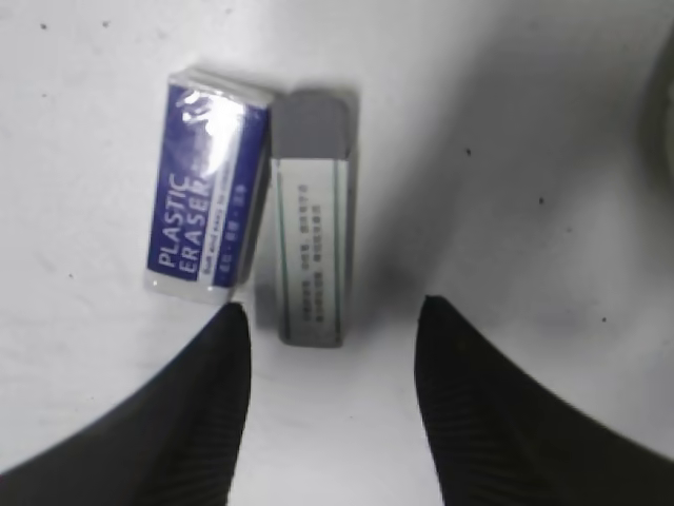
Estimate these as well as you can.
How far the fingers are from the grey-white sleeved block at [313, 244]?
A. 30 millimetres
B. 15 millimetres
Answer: A
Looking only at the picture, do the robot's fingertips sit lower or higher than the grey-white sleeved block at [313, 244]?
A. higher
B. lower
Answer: B
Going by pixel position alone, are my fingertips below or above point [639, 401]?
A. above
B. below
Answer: A
